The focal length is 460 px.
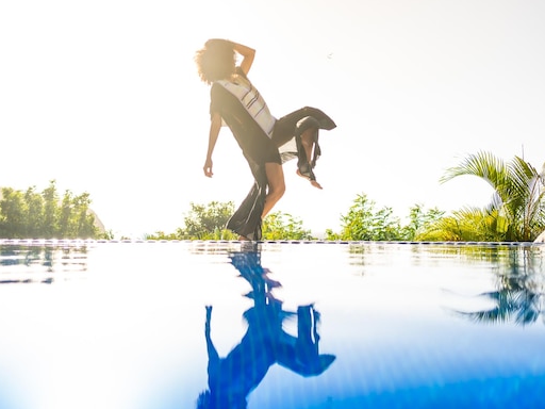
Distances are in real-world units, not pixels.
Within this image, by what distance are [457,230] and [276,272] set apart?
6728 millimetres

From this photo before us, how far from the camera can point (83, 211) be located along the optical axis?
12272 mm

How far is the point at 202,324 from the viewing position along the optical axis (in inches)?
39.5

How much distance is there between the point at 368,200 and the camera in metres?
9.67

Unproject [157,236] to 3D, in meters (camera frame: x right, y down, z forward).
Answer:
(-2.57, 0.72, 10.12)

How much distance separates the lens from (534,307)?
1197 mm

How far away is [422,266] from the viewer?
2.53 meters

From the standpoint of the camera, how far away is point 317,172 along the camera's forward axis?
4142mm

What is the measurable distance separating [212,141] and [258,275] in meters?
2.35

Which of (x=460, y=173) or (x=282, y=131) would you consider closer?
(x=282, y=131)

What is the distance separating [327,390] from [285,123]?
380cm

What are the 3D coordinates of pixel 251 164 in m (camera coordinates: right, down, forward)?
(-0.19, -0.36, 4.16)

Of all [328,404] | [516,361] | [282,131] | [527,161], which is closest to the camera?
[328,404]

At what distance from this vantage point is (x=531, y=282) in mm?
1733

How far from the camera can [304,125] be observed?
13.7 ft

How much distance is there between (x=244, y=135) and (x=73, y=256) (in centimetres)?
178

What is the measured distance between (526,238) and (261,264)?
7201 mm

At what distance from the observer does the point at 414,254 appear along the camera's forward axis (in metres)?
3.84

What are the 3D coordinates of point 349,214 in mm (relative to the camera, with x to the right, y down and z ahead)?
(1609, 210, 9646)

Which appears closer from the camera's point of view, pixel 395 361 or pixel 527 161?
pixel 395 361

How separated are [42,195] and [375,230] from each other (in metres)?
8.33

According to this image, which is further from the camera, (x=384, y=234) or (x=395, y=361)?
(x=384, y=234)

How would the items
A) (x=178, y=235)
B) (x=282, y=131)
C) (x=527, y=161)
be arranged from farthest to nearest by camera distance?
(x=178, y=235)
(x=527, y=161)
(x=282, y=131)
